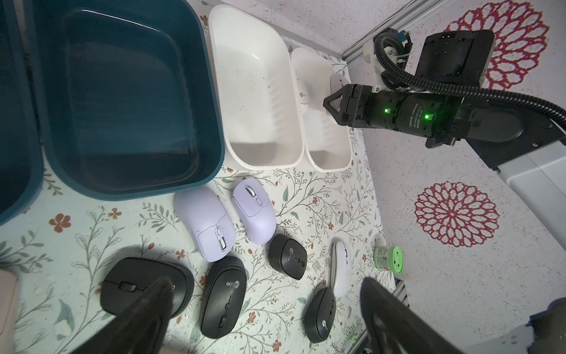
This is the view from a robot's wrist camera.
**The teal plastic bin at x=128, y=100 is on the left or the right of the end effector?**
Left.

**how far is the teal plastic bin at x=128, y=100 in front of gripper along the direction its pointing
No need to be exact.**
~22 cm.

**Teleop check: in the wrist view, should I jog up or down to line up with the teal plastic bin at x=128, y=100, and how far? No need to be exact.**
5 cm up.

